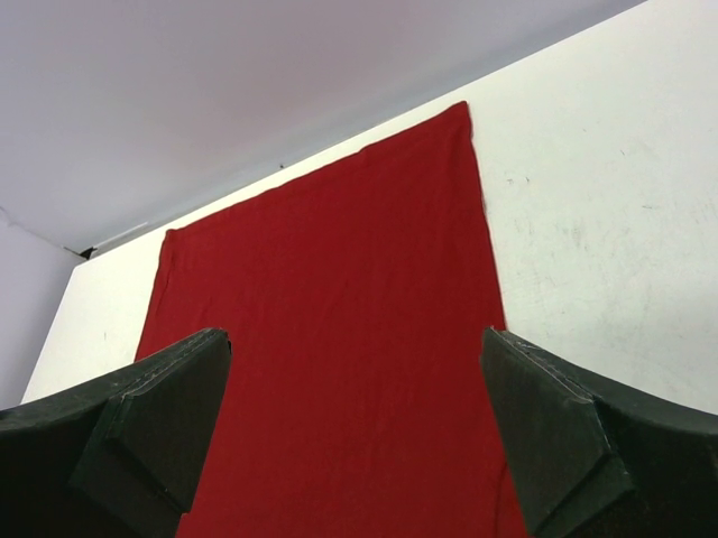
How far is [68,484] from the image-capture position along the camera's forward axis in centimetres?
6.8

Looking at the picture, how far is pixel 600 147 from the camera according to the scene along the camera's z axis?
0.390m

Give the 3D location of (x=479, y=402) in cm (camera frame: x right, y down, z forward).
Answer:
(9.3, 10.2, 33.2)

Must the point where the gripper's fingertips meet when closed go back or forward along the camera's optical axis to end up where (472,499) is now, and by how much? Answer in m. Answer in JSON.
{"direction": "forward", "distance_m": 0.152}

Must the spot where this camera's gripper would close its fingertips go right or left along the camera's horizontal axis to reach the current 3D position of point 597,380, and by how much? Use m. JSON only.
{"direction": "right", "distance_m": 0.055}

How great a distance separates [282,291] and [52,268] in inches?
24.18

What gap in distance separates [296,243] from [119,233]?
19.28 inches

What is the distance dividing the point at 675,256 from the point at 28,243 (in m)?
0.997

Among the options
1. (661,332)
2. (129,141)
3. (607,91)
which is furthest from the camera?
(129,141)

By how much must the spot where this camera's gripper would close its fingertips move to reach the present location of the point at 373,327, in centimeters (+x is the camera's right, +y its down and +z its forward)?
(1.8, 3.8, 26.9)

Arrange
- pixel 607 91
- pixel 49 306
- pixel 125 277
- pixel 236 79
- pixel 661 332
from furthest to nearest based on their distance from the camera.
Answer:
pixel 49 306 > pixel 125 277 > pixel 236 79 > pixel 607 91 > pixel 661 332

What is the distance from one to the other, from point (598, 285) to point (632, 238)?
4.6cm

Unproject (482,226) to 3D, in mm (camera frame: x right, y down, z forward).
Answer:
(118, -38, 411)

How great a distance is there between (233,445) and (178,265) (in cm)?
32.2

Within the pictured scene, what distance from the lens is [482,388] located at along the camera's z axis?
336 millimetres

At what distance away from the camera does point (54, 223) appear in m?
0.822

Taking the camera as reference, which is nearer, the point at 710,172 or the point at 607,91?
the point at 710,172

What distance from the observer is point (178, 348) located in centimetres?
11.8

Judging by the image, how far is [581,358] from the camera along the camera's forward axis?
1.030ft

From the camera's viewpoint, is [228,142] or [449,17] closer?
[449,17]

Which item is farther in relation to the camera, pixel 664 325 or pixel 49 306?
pixel 49 306

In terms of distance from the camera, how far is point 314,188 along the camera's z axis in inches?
22.79

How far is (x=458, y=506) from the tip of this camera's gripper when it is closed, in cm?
22.5

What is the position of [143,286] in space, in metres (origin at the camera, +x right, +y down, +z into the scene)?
(-0.337, 0.030, 0.692)

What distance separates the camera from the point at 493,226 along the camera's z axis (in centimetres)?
40.8

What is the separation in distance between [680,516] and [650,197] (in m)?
0.351

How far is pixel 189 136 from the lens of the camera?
636mm
